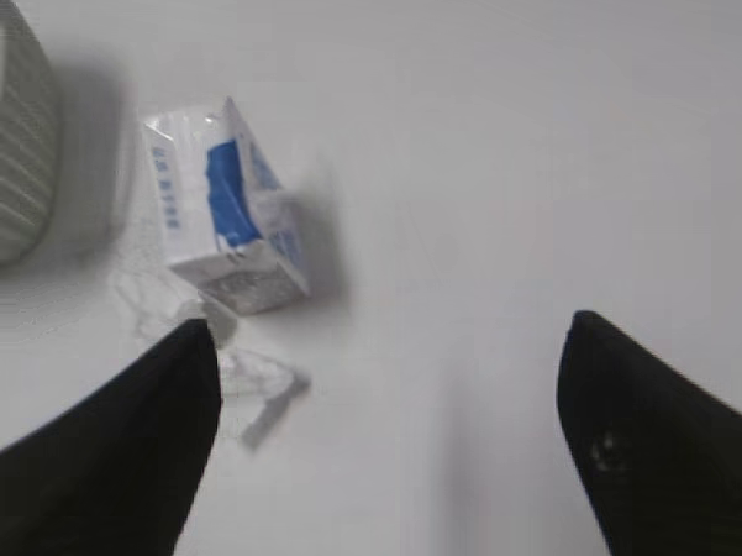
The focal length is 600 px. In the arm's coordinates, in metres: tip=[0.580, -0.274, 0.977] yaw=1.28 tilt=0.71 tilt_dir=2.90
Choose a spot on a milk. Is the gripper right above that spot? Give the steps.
Milk: pixel (224, 205)
Where the gripper would land: (400, 394)
Gap right in the picture ≈ -0.063 m
Gap up in the picture ≈ 0.065 m
Picture right, in the arm's axes = (cos(yaw), sin(yaw)) = (cos(1.28), sin(1.28)) = (0.287, 0.958)
Picture up, in the arm's axes = (-sin(yaw), cos(yaw)) = (-0.958, 0.287)
Move = gap right × picture right + gap up × picture up = -0.063 × (0.287, 0.958) + 0.065 × (-0.958, 0.287) = (-0.080, -0.042) m
Target = tip + move = (0.580, -0.274) + (-0.080, -0.042) = (0.500, -0.316) m
Length of the move = √((-0.080)² + (-0.042)²) = 0.090 m
Lined up (within 0.02 m)? 0.090 ≥ 0.02, so no
